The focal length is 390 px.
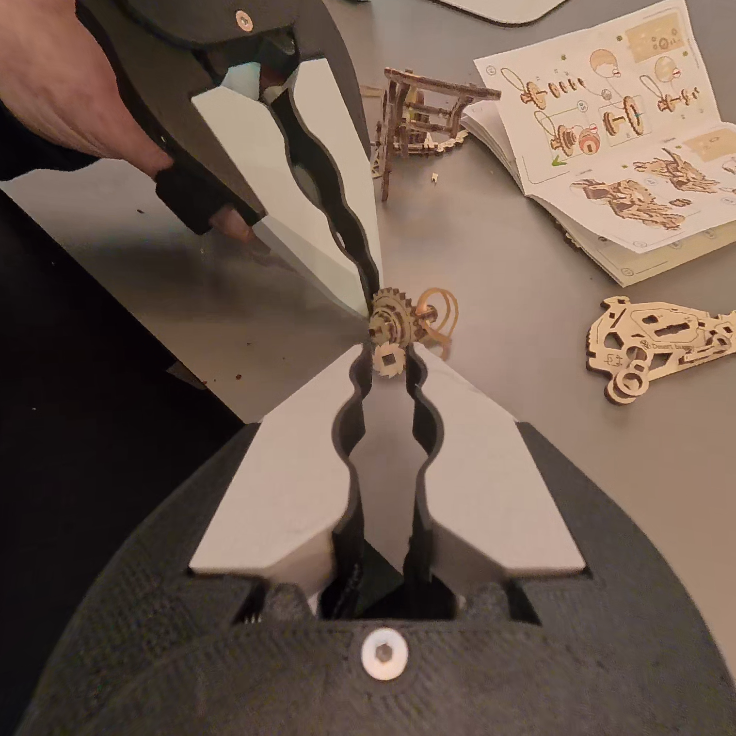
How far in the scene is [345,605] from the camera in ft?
0.473

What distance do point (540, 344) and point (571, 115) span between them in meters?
0.165

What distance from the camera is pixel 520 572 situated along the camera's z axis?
60mm

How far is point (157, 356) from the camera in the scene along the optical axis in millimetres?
216

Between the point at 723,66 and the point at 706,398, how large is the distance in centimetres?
31.0

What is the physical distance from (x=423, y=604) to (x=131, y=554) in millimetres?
114

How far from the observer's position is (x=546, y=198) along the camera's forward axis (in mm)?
233

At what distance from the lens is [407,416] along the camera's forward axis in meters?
0.180

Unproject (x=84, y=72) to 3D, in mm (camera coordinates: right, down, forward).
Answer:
(-100, -104, 149)

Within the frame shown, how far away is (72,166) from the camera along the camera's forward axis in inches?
7.94

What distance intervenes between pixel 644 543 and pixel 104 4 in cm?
19.3

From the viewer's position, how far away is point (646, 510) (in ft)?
0.499

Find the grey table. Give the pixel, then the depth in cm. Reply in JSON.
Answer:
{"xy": [691, 482], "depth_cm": 15.6}

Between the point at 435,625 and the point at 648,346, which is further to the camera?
the point at 648,346

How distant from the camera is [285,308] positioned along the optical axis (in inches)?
8.49

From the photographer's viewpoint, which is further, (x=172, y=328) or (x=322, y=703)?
(x=172, y=328)

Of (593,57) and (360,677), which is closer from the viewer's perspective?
(360,677)

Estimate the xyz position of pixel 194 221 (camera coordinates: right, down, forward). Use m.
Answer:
(-0.074, -0.063, 0.176)

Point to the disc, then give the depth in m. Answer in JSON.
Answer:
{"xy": [388, 362], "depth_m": 0.157}
